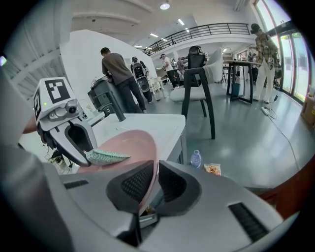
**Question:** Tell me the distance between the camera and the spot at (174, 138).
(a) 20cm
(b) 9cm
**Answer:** (a) 20cm

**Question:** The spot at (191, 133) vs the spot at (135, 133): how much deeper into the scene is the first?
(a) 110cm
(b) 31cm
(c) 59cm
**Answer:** (c) 59cm

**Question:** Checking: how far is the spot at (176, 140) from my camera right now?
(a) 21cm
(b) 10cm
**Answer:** (a) 21cm

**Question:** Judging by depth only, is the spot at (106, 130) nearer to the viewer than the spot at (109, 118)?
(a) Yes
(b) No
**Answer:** (a) Yes

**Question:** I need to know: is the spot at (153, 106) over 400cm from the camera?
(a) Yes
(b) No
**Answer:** (b) No

